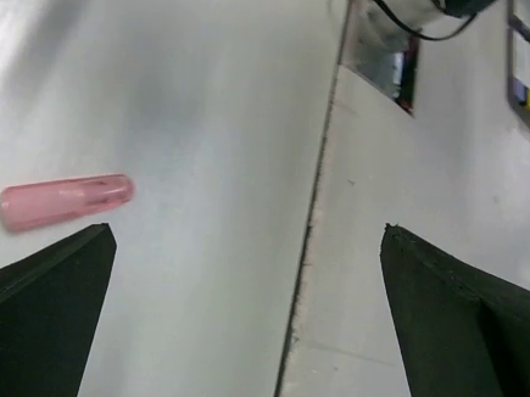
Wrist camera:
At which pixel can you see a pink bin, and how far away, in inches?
pink bin not visible
Find a pink marker and give the pixel.
(65, 201)
